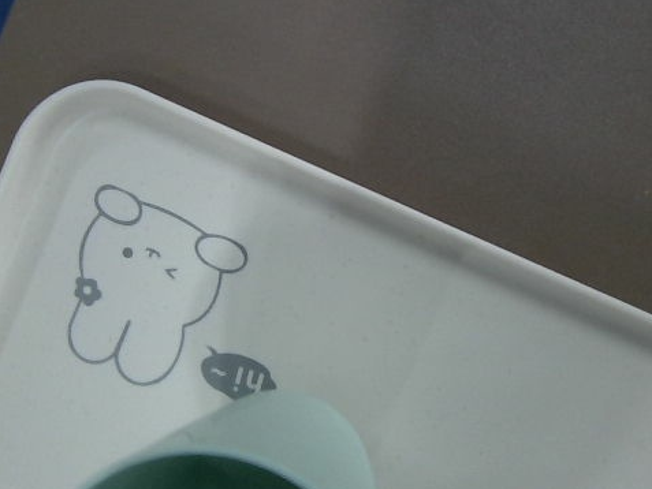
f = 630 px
Depth to the point at 500,327, please. Tell me briefly.
Roughly 0.214 m.
How much distance separates the camera from the point at 443,276? Tell me briefly.
Roughly 0.215 m.
Estimate, in the real 3D scene, the distance from the point at 500,327 to the point at 129,409. Tell me briefly.
0.135 m
Quick check: how far is the point at 418,231 from the point at 502,280? Tell me briefly.
~0.032 m
Does the point at 388,133 fall at a range of less than 0.42 m from the camera?
Yes.
Depth reading at the point at 502,280? Tell me briefly.
0.212 m.
Guess how far the point at 418,231 is from the lens. Tell me briefly.
Around 0.213 m.
